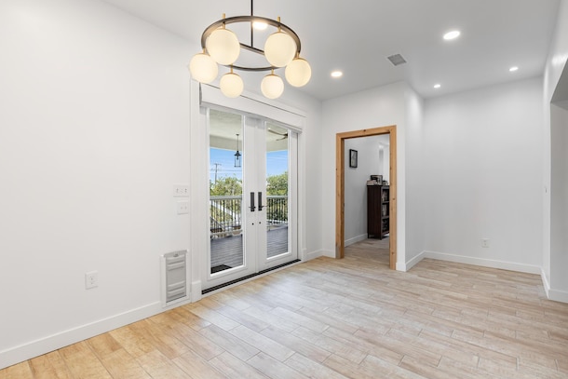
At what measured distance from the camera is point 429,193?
477cm

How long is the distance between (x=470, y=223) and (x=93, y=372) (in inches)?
196

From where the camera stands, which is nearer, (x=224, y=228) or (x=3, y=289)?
(x=3, y=289)

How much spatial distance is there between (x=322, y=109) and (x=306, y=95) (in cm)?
49

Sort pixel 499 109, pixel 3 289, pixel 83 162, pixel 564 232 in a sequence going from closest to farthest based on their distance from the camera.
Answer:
pixel 3 289, pixel 83 162, pixel 564 232, pixel 499 109

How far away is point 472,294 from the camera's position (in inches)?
124

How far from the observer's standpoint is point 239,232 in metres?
3.80

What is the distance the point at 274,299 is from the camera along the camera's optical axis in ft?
9.95

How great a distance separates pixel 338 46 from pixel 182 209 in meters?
2.42

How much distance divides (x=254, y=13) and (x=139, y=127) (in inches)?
57.5

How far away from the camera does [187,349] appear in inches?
82.2

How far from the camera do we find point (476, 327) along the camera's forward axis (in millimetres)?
2412

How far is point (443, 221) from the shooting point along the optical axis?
4672mm

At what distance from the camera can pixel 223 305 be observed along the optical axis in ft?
9.37

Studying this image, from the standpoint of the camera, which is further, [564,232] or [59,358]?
[564,232]

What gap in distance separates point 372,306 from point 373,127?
2.67 metres

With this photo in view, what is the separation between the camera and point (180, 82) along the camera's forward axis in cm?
287

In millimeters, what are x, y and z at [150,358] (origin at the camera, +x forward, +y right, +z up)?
(1978, -947, -1202)

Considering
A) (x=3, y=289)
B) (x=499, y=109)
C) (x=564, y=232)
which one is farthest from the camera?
(x=499, y=109)

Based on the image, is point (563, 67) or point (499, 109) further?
point (499, 109)

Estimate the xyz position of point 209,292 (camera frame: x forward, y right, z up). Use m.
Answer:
(3.16, -0.83, -1.17)

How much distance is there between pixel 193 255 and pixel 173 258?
24 cm

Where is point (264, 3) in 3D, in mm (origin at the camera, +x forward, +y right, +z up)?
(2377, -160, 1561)
